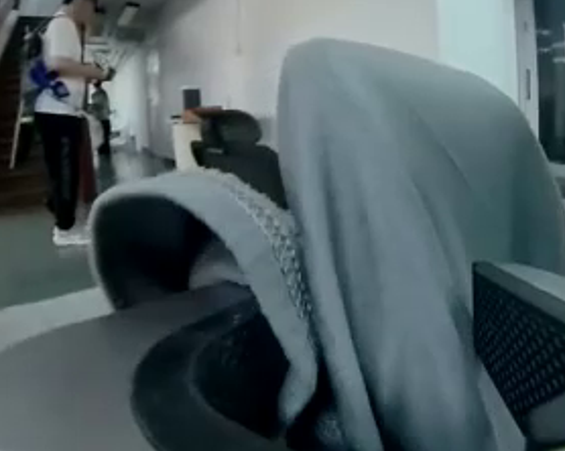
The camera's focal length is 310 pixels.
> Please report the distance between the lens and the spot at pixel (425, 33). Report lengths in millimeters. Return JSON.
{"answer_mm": 1110}
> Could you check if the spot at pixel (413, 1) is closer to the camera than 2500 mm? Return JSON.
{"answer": true}
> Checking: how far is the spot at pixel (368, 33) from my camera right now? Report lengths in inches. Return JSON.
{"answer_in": 54.2}
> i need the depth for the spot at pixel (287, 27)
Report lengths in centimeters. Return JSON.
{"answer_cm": 192.3}
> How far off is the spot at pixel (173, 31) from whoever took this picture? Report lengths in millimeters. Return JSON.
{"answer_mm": 3989}
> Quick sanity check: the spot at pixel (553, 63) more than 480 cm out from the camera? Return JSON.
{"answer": false}
